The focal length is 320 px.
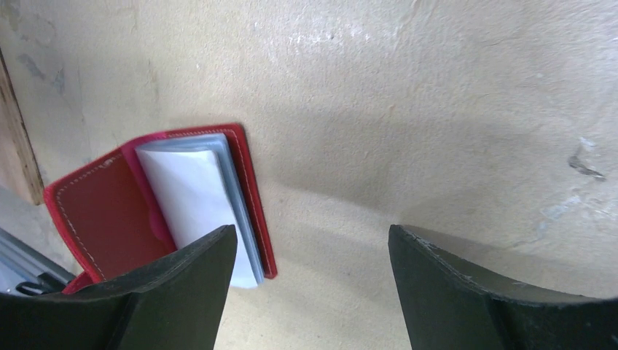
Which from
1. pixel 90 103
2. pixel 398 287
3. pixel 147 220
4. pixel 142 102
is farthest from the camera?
pixel 90 103

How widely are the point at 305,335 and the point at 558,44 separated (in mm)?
209

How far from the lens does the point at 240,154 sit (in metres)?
0.18

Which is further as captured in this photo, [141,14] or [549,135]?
[141,14]

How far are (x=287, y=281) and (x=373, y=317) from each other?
0.193 feet

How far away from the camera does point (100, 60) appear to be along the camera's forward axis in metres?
0.22

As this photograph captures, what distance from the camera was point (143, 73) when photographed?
0.20 meters

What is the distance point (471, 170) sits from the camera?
5.03 inches

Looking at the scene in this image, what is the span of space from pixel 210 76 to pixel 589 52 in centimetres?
16.5

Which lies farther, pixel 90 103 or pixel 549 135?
pixel 90 103

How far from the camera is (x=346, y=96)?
0.468 ft

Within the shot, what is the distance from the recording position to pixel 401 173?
5.63 inches

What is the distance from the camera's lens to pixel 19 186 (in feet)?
1.14

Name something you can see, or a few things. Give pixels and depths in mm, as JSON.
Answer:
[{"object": "cards", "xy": [193, 189], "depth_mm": 180}, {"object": "holder", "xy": [95, 211], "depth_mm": 163}]

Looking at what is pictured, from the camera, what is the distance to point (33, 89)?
0.921 ft

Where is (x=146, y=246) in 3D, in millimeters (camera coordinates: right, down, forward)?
(-102, 40, 190)

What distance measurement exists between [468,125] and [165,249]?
0.618ft

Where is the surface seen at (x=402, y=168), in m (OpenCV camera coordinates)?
(0.039, -0.005, 0.142)
